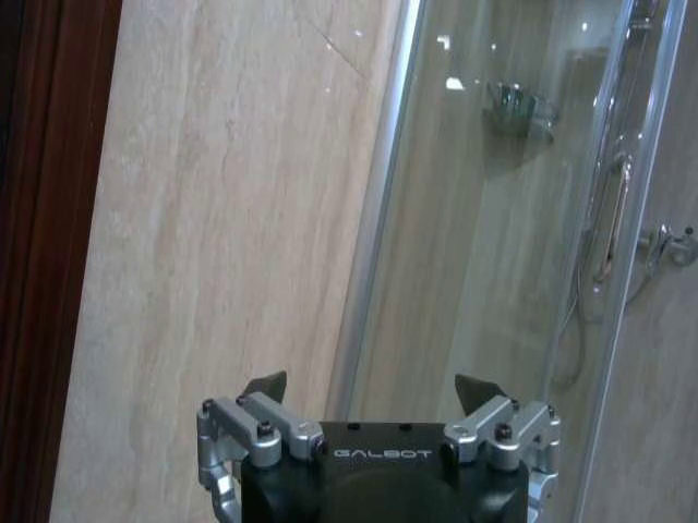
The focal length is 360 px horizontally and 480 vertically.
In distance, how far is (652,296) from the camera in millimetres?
1068

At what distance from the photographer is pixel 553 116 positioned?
0.572 m

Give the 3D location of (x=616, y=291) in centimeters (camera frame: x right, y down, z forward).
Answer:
(40.1, 2.7, 52.9)

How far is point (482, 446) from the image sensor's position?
12.7cm

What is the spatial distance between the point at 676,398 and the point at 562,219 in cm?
83.6

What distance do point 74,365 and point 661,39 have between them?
0.813 m

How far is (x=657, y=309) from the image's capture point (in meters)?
1.059

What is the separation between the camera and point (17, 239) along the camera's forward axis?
0.291 metres

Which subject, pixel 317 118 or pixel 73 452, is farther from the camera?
pixel 317 118

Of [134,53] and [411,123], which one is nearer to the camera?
[134,53]

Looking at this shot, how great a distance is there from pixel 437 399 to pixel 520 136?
36.9cm

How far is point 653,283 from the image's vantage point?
107.1 cm

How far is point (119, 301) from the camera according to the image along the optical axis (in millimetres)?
369

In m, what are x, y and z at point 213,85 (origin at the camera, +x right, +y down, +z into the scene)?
(-0.162, -0.160, 0.413)

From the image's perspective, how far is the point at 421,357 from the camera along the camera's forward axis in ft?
2.125

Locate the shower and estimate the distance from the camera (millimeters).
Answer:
(376, 195), 696 millimeters

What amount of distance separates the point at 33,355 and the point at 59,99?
0.166 meters
